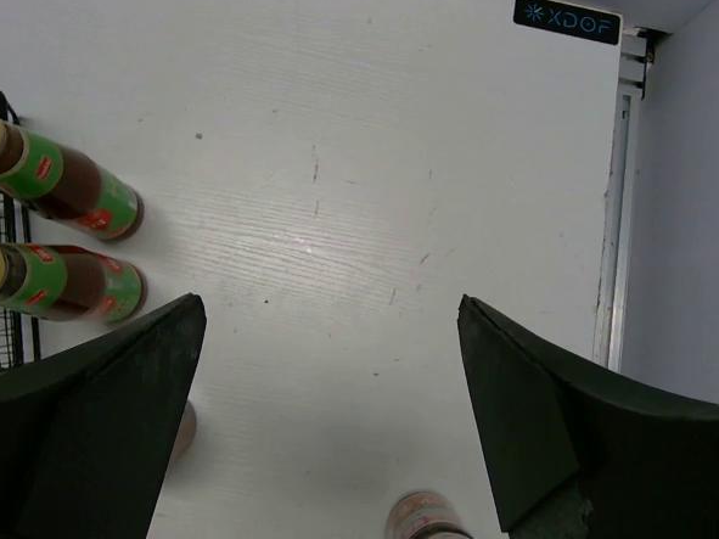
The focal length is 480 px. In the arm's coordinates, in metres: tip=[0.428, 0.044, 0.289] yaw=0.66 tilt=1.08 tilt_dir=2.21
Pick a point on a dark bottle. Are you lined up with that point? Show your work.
Dark bottle: pixel (54, 179)
Going straight down, the gripper lands at: (327, 332)
Gap right in the image ≈ -0.172 m
Gap up in the image ≈ 0.088 m
Image right, in the arm's axes = (cos(yaw), sin(yaw)) = (cos(0.66), sin(0.66)) = (0.790, 0.613)
Image up, in the arm's axes = (-sin(yaw), cos(yaw)) = (-0.613, 0.790)
Move = gap right × image right + gap up × image up = -0.172 × (0.790, 0.613) + 0.088 × (-0.613, 0.790) = (-0.190, -0.036) m
Target = tip + move = (0.428, 0.044) + (-0.190, -0.036) = (0.238, 0.008) m
Length of the move = √((-0.190)² + (-0.036)²) = 0.193 m
Lined up (within 0.02 m)? 0.193 ≥ 0.02, so no
